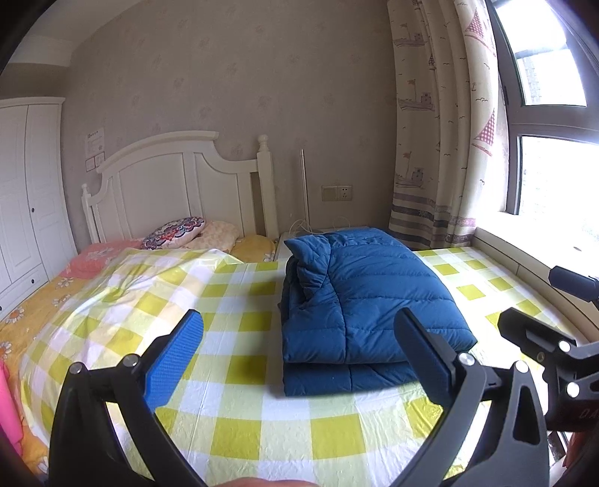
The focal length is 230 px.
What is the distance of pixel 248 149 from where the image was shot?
1.194 m

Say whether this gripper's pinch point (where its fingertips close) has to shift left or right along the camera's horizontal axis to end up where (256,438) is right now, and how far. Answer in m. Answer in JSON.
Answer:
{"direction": "left", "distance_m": 0.051}

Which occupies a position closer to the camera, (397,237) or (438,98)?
(438,98)

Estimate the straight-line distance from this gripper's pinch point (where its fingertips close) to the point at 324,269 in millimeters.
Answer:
234

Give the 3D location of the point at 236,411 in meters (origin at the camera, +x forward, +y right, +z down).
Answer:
(0.240, -0.082, 0.212)

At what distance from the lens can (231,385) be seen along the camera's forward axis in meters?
0.281

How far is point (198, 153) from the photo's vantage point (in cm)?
116.0

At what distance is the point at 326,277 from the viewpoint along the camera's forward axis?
13.75 inches

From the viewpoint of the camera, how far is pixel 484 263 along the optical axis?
1.636ft

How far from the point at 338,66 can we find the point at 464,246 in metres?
1.150

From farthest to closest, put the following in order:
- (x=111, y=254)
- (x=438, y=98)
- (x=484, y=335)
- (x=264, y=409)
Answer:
1. (x=111, y=254)
2. (x=438, y=98)
3. (x=484, y=335)
4. (x=264, y=409)

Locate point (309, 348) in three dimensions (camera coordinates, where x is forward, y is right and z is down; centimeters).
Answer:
(24.3, 1.1, 11.2)

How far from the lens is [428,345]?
7.8 cm

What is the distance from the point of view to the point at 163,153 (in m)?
1.130

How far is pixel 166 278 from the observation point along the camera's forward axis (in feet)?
1.514

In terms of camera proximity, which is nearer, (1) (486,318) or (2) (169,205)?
(1) (486,318)

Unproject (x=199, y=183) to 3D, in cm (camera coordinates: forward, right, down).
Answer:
(122.6, -58.0, -37.8)

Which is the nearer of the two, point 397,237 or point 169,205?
point 397,237

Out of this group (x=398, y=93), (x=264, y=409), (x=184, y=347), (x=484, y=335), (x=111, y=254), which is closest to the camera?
(x=184, y=347)

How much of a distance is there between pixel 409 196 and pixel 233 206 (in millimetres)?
937

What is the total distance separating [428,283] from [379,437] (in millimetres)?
229

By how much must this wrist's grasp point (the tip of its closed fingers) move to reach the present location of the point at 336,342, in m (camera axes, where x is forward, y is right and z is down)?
(0.113, 0.042, 0.071)

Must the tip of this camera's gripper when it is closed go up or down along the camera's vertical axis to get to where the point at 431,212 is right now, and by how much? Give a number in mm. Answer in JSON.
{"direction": "up", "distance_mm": 194}

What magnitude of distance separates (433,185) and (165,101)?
5.206ft

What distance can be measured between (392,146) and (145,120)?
5.153 feet

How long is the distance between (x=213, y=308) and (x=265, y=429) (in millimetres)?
290

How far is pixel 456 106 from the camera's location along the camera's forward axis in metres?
0.587
